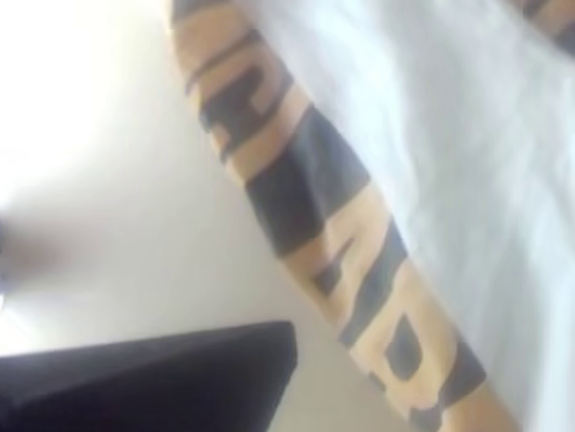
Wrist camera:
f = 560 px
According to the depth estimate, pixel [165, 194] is 14.1 inches from the camera.
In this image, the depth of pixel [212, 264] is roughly 13.0 inches.
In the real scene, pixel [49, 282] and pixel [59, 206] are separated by 2.5 inches, point to point.
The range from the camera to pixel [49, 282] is 17.3 inches.
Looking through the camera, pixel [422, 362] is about 9.6 inches away.
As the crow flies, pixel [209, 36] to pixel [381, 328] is 7.0 inches.
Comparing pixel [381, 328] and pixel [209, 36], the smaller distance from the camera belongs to pixel [381, 328].
